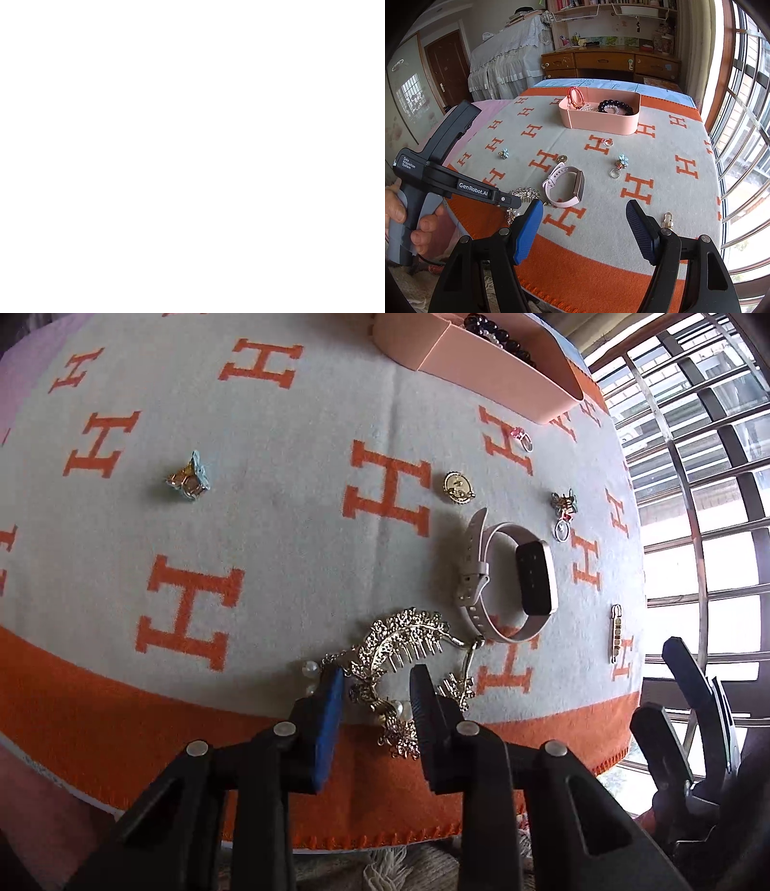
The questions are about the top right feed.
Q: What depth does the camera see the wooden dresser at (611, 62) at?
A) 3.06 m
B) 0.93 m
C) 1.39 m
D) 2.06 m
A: B) 0.93 m
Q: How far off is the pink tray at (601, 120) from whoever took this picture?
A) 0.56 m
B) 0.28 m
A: B) 0.28 m
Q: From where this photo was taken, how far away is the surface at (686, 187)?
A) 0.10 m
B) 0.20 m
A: B) 0.20 m
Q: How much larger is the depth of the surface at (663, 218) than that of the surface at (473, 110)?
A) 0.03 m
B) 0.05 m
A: B) 0.05 m
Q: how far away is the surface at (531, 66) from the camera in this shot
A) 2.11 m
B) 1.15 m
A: B) 1.15 m
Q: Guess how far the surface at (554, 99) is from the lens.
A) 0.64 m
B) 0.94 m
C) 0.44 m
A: C) 0.44 m
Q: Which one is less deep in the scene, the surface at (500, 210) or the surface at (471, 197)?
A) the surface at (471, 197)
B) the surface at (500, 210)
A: A) the surface at (471, 197)
